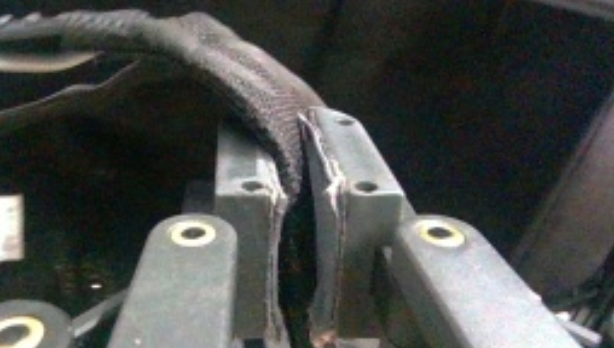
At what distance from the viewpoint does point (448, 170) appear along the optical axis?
147.6cm

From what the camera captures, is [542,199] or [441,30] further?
[542,199]

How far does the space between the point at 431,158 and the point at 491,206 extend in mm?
234

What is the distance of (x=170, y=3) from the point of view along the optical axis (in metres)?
1.24

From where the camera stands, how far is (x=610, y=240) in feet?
4.89

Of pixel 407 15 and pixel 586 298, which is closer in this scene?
pixel 407 15

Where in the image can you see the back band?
(257, 105)

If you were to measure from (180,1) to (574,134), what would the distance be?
1.05 m

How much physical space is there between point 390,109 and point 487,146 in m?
0.28

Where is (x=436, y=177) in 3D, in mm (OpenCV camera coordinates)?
(344, 7, 1487)

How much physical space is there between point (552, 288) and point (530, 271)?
68 millimetres

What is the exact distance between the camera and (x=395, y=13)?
49.58 inches

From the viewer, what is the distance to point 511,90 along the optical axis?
1.36 m

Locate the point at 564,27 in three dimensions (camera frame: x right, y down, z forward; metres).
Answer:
(0.593, -0.343, 1.282)

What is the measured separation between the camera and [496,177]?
148.9cm

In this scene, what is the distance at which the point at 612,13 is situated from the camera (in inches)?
46.06

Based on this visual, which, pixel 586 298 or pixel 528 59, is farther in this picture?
pixel 586 298

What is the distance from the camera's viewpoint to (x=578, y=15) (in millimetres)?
1269
